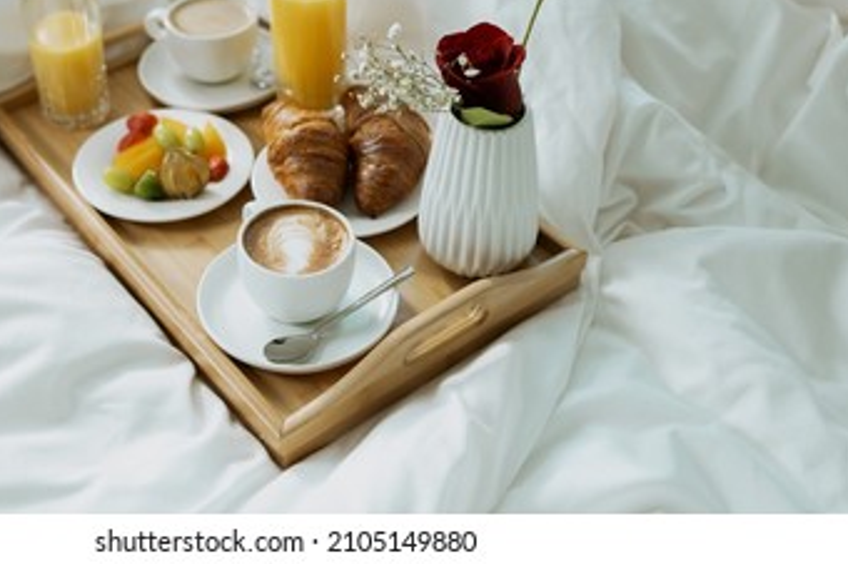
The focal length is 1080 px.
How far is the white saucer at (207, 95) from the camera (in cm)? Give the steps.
Edges: (139, 58), (267, 99)
True size: about 17.6 cm
Apparent size = sqrt((267 - 139)^2 + (99 - 58)^2) = 134 px
Depth = focal length * true size / apparent size = 1080 * 17.6 / 134 = 141.9 cm
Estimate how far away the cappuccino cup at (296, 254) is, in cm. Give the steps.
Edges: (296, 199), (296, 324)
True size: about 12.0 cm
Apparent size = 324 - 199 = 125 px
Depth = focal length * true size / apparent size = 1080 * 12.0 / 125 = 103.7 cm
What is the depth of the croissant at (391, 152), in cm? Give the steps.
Edges: (359, 87), (375, 216)
True size: about 14.1 cm
Apparent size = sqrt((375 - 359)^2 + (216 - 87)^2) = 130 px
Depth = focal length * true size / apparent size = 1080 * 14.1 / 130 = 117.1 cm
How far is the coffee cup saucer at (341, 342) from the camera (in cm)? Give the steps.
Edges: (196, 314), (400, 304)
True size: about 19.9 cm
Apparent size = sqrt((400 - 196)^2 + (314 - 304)^2) = 204 px
Depth = focal length * true size / apparent size = 1080 * 19.9 / 204 = 105.4 cm
